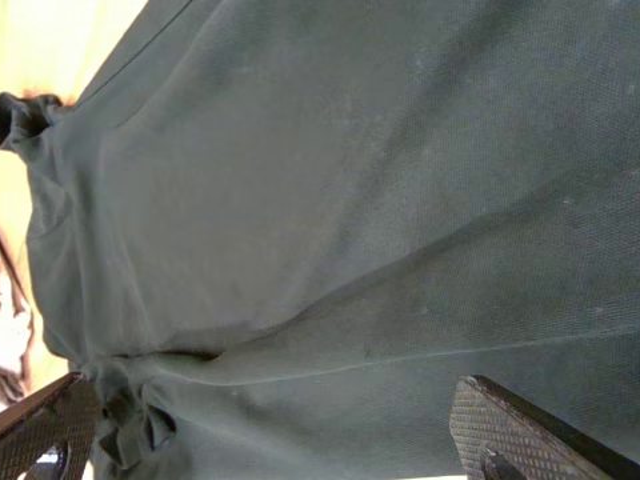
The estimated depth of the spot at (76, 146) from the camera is thirty-four centimetres.
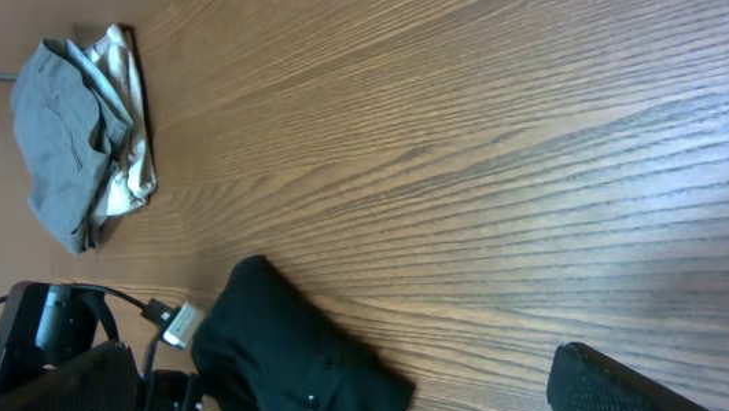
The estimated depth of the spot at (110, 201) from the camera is fifty-nine centimetres.
